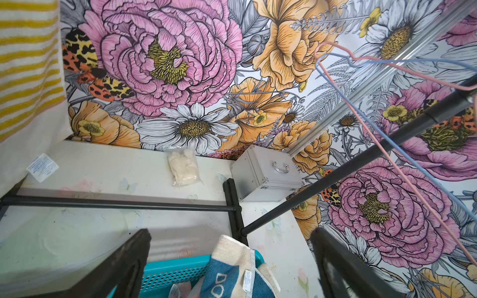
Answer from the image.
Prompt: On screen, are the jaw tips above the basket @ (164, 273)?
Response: Yes.

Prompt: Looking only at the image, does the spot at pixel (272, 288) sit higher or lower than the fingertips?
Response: In the image, the spot at pixel (272, 288) appears lower than the fingertips.

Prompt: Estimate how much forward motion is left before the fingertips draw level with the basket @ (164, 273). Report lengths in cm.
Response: It's 12.3 cm.

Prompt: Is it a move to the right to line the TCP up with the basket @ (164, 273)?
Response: no

